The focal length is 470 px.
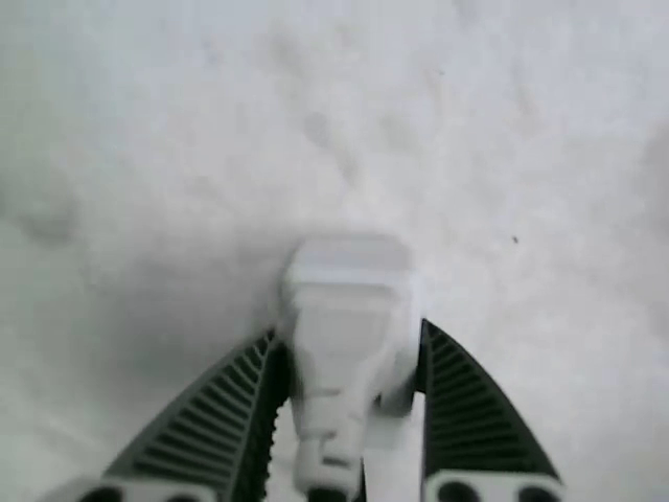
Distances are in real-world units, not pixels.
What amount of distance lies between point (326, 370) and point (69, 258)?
0.074m

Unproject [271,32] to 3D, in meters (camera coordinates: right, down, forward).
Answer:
(-0.014, -0.048, 0.103)

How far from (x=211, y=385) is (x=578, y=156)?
98 mm

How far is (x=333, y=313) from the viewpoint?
105 mm

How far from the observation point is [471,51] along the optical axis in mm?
104

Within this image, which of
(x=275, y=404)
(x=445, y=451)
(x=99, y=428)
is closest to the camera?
(x=445, y=451)

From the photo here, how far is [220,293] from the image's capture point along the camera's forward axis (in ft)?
0.407

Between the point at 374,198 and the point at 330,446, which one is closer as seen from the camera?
the point at 330,446

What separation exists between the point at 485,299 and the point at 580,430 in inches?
2.06

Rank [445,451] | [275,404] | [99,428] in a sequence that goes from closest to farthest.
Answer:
1. [445,451]
2. [275,404]
3. [99,428]

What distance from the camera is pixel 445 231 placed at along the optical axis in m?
0.118

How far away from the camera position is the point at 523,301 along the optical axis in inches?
4.87

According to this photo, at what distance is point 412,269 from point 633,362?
0.224 feet

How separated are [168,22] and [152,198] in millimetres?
40

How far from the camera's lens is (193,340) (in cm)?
12.9

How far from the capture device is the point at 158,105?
4.27 inches

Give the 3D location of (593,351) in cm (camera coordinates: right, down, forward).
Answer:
(7.0, 2.7, 12.8)

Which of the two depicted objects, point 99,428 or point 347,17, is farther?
point 99,428

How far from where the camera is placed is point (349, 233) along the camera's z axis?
118 mm

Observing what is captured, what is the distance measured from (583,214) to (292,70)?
0.078 meters

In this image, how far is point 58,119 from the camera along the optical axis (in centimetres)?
11.0

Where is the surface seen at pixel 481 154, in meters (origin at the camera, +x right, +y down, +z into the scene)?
(0.034, -0.023, 0.111)

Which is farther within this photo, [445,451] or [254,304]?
[254,304]
